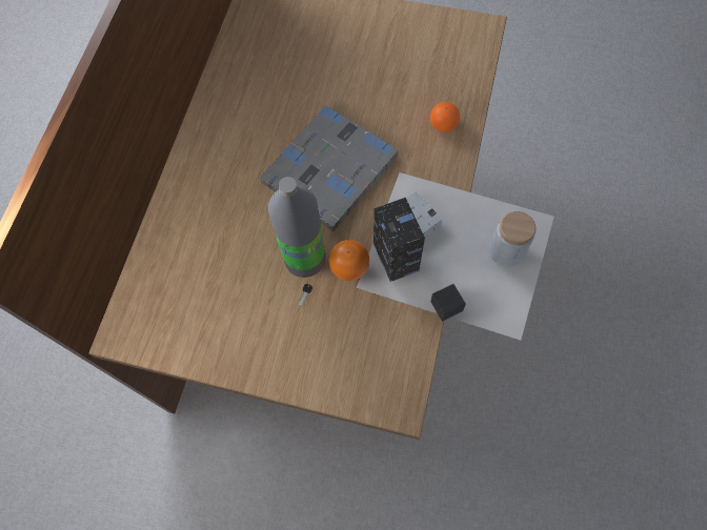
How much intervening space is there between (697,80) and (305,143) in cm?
157.3

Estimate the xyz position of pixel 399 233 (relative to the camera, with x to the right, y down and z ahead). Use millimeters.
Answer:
(84, -57, 1215)

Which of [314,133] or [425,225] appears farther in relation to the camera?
[314,133]

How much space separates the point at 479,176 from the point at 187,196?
107.7 centimetres

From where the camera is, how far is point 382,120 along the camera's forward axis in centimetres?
150.9

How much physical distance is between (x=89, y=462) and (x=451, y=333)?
1.11 metres

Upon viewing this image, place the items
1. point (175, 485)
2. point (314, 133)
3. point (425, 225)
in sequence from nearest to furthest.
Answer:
point (425, 225) < point (314, 133) < point (175, 485)

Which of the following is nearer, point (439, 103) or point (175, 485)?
point (439, 103)

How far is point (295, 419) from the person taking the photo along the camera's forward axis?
189.2 cm

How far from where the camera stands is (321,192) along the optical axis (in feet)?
4.63

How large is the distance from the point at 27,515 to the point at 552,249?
1.72 m

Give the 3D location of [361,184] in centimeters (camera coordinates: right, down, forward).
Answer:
(1.7, -17.3, 141.7)

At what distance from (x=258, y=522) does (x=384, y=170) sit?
1.02 metres

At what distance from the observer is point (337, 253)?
130.6 cm

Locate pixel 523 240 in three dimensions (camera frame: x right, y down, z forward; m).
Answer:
(0.319, -0.047, 1.252)

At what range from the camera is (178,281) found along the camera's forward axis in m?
1.37

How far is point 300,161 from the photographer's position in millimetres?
1444

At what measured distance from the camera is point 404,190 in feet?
4.71

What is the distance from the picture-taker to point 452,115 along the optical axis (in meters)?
1.44

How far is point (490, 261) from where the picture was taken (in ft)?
4.49

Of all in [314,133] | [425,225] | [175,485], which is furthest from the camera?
[175,485]

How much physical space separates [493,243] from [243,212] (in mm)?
533
